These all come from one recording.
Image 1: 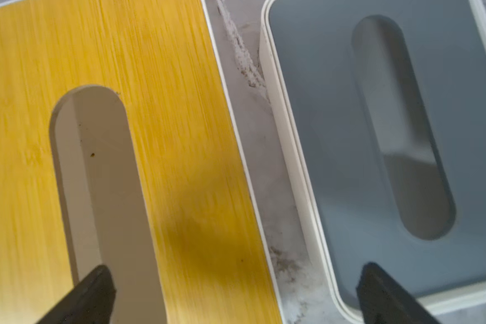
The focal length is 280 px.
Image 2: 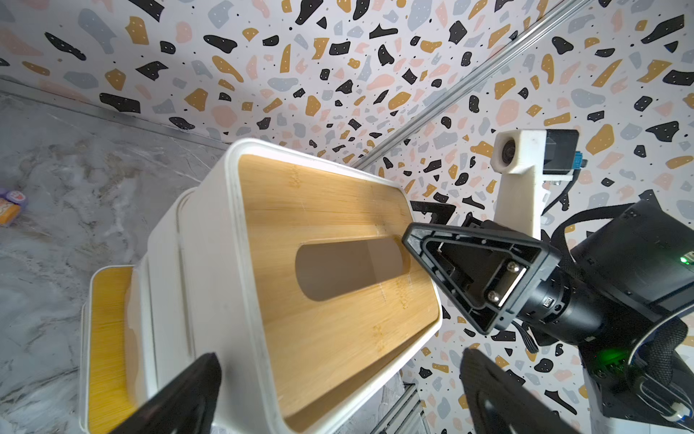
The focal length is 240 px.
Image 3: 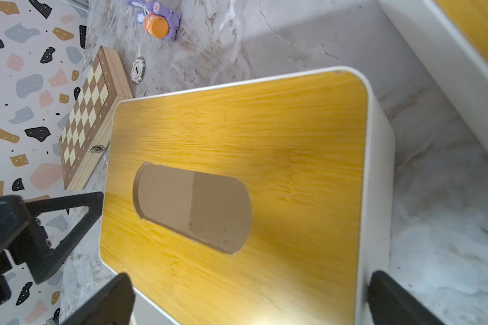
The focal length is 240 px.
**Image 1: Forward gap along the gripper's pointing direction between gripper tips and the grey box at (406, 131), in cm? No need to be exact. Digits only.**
7

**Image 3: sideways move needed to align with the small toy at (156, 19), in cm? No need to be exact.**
12 to the left

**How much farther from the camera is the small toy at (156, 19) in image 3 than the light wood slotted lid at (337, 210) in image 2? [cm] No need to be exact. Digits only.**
15

